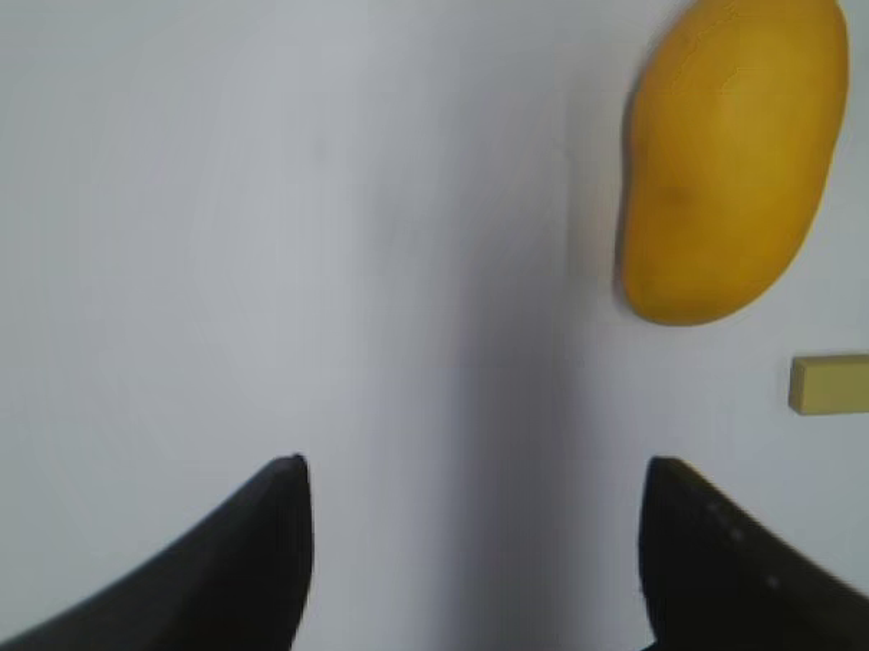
wrist view, how much up or down to line the jaws with the mango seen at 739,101? Tell me briefly. Just 6.1 cm up.
Straight-line distance, gripper fingertips to the small yellow block eraser? Answer in a sentence. The fingertips are 21.4 cm from the small yellow block eraser.
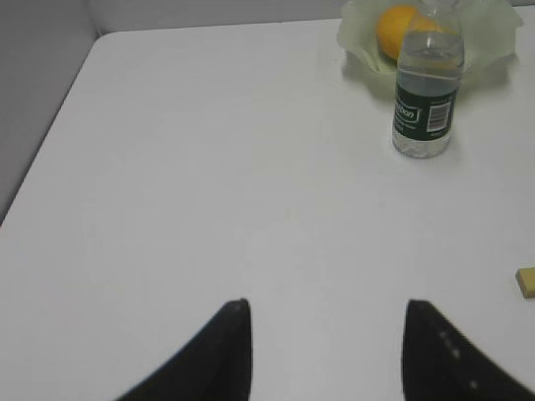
wrist view, how much up or down to line the jaws with the bottle seen at 432,50? Tell me briefly. Just 5.0 cm up.
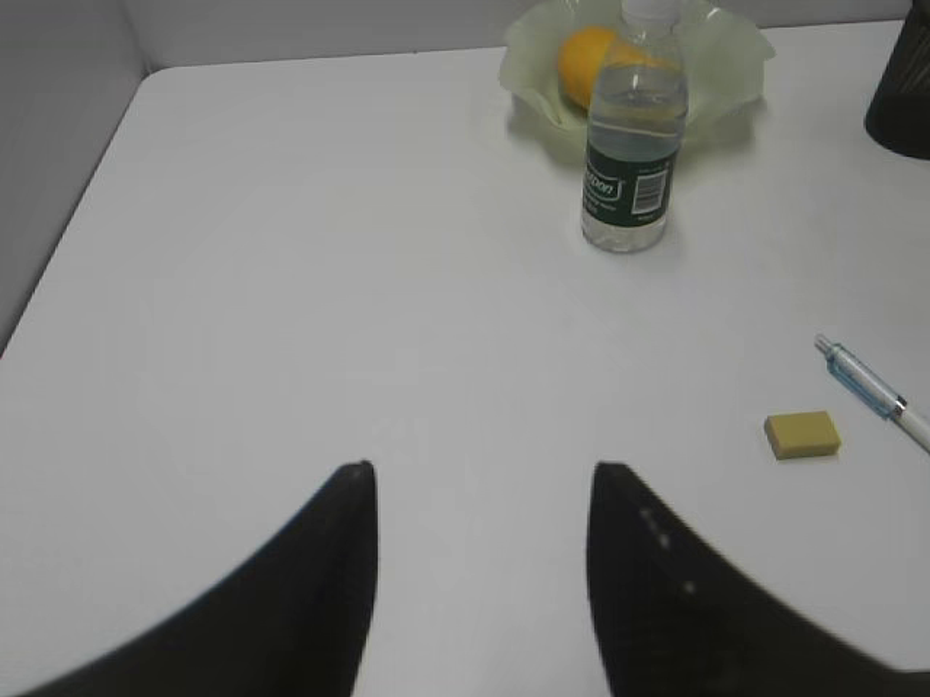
wrist view, how much up or down to line the jaws with the bottle? Tell me briefly. Just 4.1 cm up.
